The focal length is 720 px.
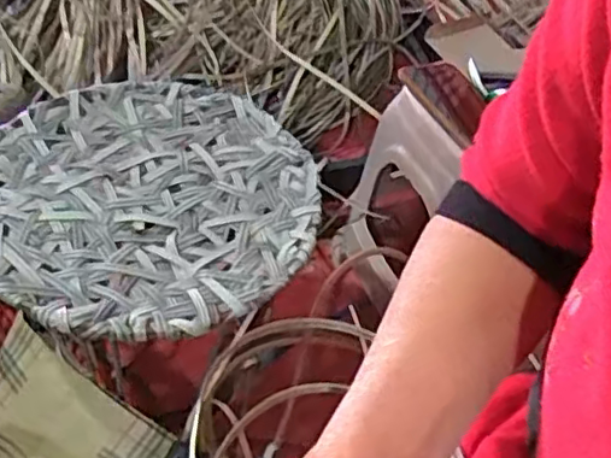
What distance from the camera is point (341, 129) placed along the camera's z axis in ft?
3.84

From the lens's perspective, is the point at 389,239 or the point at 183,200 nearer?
the point at 183,200

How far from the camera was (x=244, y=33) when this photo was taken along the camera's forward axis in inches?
44.78

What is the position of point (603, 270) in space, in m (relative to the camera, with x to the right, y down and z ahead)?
(0.091, 0.013, 0.226)

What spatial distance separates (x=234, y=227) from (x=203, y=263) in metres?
0.06

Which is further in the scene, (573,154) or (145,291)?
(145,291)

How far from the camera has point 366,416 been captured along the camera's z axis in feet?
1.04

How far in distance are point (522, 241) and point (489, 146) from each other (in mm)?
63

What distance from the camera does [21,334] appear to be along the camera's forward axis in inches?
28.52

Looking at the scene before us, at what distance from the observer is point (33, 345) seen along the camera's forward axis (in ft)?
2.36

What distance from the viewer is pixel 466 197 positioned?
0.40 meters

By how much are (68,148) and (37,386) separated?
0.806 feet

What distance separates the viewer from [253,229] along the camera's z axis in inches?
27.60

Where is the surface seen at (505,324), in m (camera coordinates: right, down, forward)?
(0.098, 0.047, 0.360)

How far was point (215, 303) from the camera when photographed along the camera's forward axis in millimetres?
625

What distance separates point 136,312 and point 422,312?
323 millimetres

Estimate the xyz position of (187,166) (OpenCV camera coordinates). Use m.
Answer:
(-0.124, -0.065, 0.753)

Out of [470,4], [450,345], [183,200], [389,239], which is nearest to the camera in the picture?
[450,345]

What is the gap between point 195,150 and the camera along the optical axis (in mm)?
769

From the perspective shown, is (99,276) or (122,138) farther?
(122,138)

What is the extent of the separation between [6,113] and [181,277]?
358 mm

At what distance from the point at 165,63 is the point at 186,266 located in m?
0.47

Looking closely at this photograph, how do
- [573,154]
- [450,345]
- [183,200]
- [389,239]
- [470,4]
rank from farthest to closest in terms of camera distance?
[470,4], [389,239], [183,200], [450,345], [573,154]
